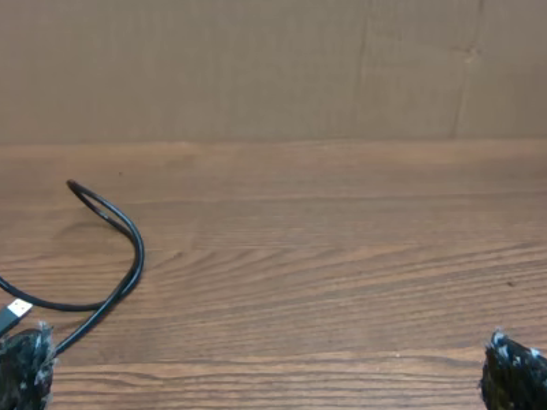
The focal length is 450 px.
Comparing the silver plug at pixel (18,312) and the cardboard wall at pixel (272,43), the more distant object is the cardboard wall.
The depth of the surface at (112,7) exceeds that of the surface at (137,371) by 9 inches.
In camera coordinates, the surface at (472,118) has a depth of 25 inches.
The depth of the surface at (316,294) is 14 inches.
